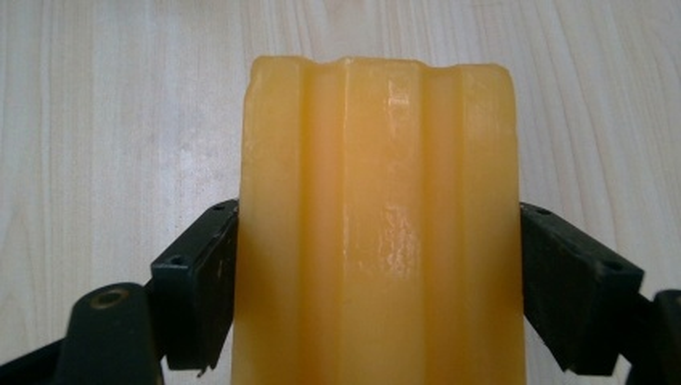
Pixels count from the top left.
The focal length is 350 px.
Query: Let me know the depth of the surface at x=389, y=66.
Result: about 85 mm
Query: Let me know the depth of the surface at x=627, y=252.
Result: about 177 mm
Query: Let me know the depth of the surface at x=90, y=77.
Result: about 191 mm
Query: Let me know the depth of the surface at x=320, y=307.
Result: about 77 mm
